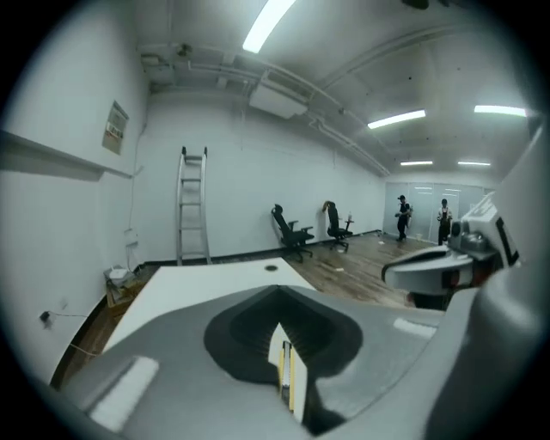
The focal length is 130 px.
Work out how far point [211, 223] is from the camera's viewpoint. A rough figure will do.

I'd say 2.1 m.

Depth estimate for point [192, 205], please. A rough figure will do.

About 1.9 m from the camera.

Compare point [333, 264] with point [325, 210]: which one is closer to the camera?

Pretty sure it's point [333, 264].

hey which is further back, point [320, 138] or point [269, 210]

Point [320, 138] sits farther back.

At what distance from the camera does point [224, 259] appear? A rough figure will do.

Depth: 2.2 m.

